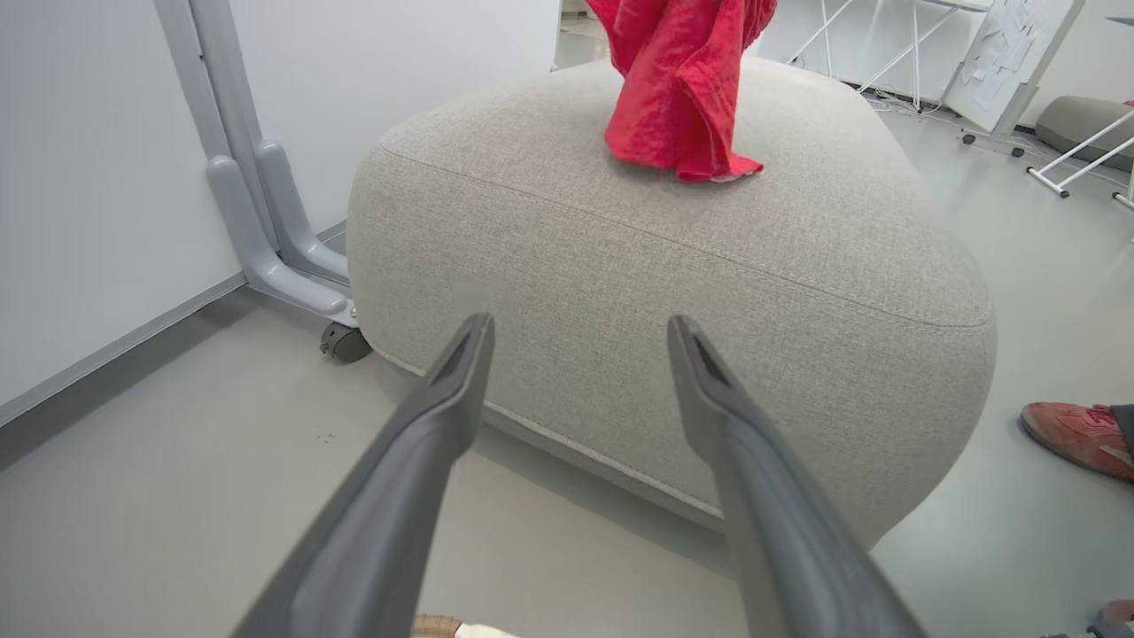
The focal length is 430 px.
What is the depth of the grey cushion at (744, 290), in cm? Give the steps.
Physical span ≈ 49.6 cm
Endpoints: (399, 127), (982, 403)
Span in the image = sqrt((982 - 399)^2 + (403 - 127)^2) = 645 px
Distance = focal length * physical span / span in the image = 430 * 49.6 / 645 = 33.1 cm
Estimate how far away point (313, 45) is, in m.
0.58
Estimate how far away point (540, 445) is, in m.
0.44
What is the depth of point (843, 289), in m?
0.27
